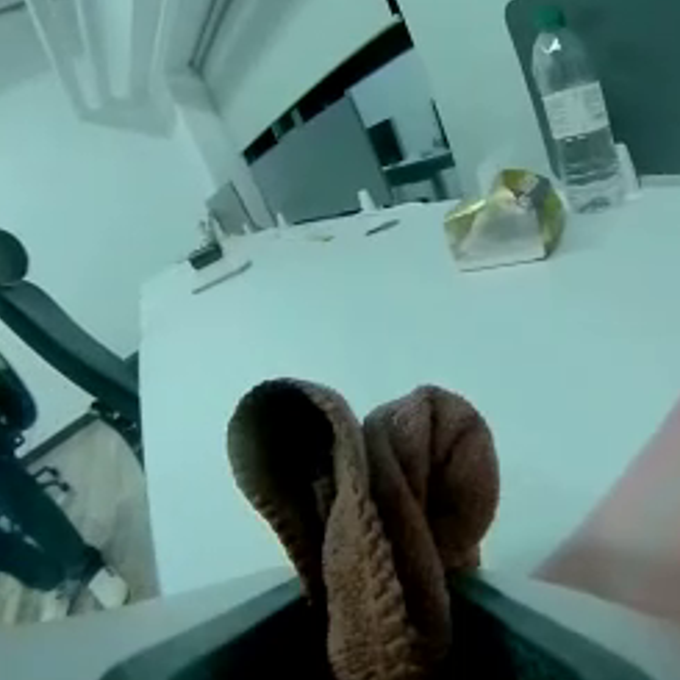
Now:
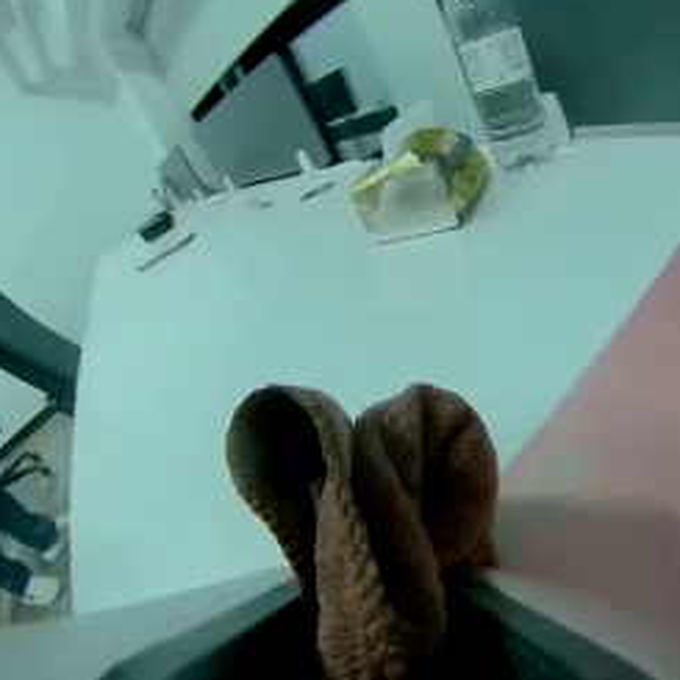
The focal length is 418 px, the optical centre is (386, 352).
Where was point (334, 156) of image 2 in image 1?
[392, 198]
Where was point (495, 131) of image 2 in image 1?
[572, 175]
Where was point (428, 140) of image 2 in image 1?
[512, 179]
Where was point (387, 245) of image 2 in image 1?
[473, 273]
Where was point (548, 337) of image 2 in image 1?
[654, 349]
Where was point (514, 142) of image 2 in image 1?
[589, 187]
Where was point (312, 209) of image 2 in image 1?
[381, 242]
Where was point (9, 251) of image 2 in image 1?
[63, 265]
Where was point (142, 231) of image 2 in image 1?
[192, 259]
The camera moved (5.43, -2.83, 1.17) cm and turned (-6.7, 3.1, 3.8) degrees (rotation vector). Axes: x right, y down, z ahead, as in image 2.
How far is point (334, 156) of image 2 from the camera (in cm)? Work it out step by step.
Same point in image 1: (392, 198)
Lens distortion: too large to triangulate
Depth by eye ~ 80.7 cm
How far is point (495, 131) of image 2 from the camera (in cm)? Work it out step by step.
Same point in image 1: (572, 175)
Lens distortion: too large to triangulate
Depth by eye ~ 38.4 cm
